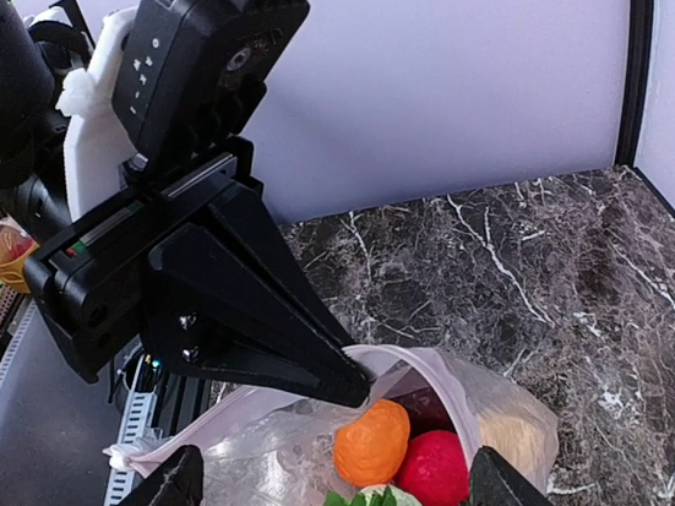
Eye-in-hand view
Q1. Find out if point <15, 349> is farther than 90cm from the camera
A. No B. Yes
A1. A

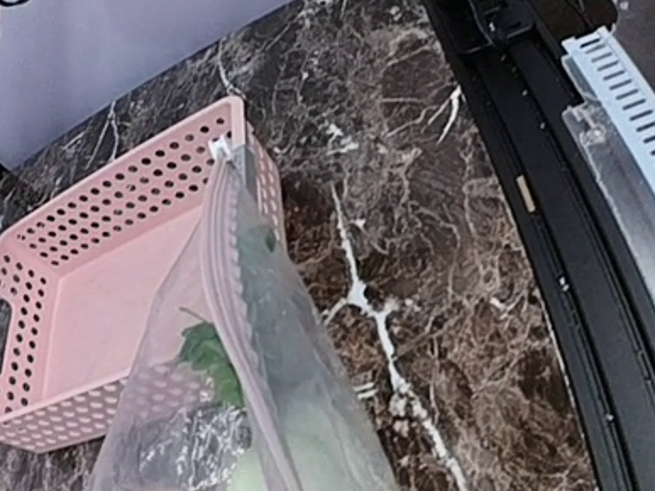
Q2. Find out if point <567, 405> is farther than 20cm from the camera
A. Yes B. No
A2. A

